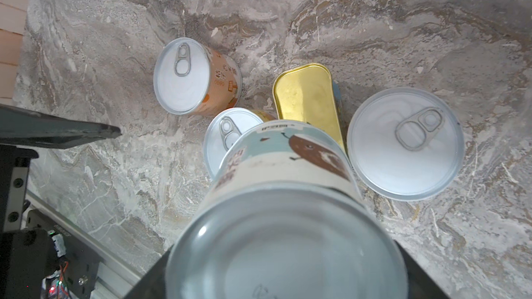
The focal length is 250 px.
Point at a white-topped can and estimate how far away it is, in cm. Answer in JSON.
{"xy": [195, 74], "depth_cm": 25.0}
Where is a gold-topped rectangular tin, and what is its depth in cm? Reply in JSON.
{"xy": [303, 94], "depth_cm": 21.7}
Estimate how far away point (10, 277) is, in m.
0.14
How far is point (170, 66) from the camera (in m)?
0.26
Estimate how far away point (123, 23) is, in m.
0.39
